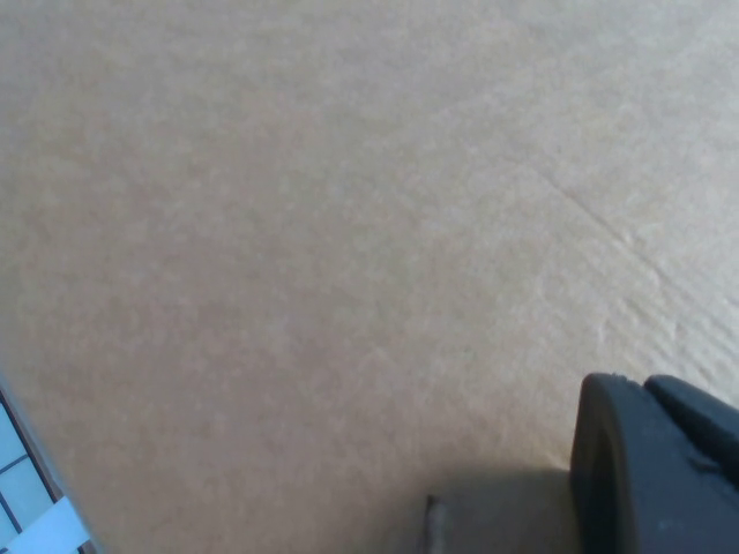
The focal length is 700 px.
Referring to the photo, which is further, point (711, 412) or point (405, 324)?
point (405, 324)

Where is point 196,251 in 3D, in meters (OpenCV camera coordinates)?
(-0.034, -0.007, 0.145)

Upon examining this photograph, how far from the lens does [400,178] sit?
0.157 metres

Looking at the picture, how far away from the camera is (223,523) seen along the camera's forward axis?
0.120m

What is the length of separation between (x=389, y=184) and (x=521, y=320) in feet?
0.139

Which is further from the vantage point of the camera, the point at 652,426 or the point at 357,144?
the point at 357,144

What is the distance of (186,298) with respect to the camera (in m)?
0.140

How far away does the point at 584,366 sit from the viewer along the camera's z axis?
137 mm

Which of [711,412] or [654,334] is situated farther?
[654,334]

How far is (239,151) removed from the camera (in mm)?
159

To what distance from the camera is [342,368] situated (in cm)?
13.4

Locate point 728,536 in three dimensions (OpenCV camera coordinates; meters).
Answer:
(0.037, 0.025, 0.071)

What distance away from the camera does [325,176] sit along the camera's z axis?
0.514 feet

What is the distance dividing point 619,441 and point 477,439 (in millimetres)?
41

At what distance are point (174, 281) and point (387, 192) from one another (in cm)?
5.0

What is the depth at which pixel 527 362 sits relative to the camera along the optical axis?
137 millimetres

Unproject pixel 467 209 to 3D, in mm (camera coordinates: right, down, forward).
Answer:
(23, -17, 154)

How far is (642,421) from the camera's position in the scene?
9.7 cm

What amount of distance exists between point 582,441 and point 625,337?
0.116ft

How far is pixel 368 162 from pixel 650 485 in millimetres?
99

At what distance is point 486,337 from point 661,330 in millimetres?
36
